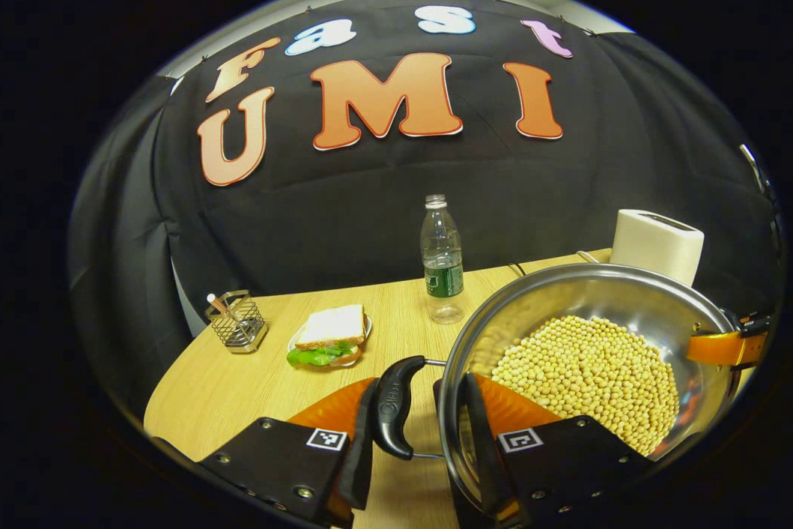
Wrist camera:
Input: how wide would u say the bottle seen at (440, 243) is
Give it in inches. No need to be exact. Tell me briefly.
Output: The real-world width of the bottle seen at (440, 243) is close to 2 inches.
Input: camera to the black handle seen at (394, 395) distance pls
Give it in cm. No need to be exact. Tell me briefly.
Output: From the lens, the black handle seen at (394, 395) is about 11 centimetres away.
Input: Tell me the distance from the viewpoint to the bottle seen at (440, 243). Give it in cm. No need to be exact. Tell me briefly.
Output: The bottle seen at (440, 243) lies at roughly 32 centimetres from the camera.
